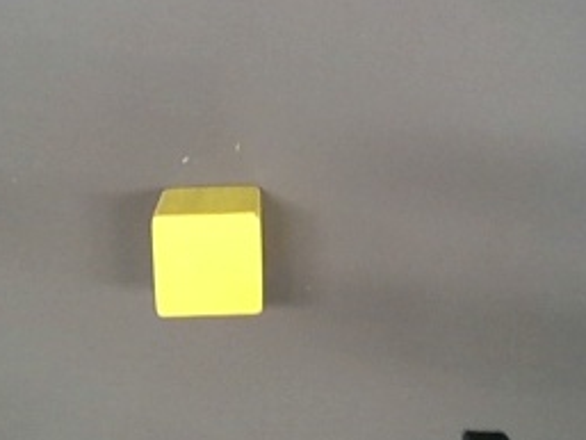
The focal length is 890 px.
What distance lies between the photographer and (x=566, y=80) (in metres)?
0.433

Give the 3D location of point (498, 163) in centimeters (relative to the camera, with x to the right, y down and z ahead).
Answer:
(10.3, -2.9, 44.4)

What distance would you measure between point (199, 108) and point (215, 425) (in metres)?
0.173

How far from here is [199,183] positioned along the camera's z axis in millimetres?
447

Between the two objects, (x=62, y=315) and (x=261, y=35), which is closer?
(x=261, y=35)

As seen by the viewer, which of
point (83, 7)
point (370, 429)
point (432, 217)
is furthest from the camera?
point (370, 429)

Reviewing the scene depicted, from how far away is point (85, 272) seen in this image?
1.511ft

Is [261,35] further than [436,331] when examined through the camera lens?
No

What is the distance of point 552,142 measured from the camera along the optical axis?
0.442 meters

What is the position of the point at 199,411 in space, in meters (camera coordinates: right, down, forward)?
(-0.050, 0.101, 0.484)

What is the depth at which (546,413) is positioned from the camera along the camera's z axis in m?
0.485

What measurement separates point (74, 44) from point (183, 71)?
55 mm

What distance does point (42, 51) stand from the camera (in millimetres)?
426

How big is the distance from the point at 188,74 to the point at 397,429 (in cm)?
22.0

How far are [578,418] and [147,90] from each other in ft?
0.938

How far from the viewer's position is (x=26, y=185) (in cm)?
44.6

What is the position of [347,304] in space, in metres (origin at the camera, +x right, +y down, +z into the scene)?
(0.028, 0.043, 0.466)

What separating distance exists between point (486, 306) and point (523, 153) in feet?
0.271

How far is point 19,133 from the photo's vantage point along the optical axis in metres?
0.438

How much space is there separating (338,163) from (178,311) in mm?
108

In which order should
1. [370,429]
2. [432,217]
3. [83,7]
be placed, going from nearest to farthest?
[83,7] < [432,217] < [370,429]

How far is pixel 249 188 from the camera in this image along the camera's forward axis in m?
0.444
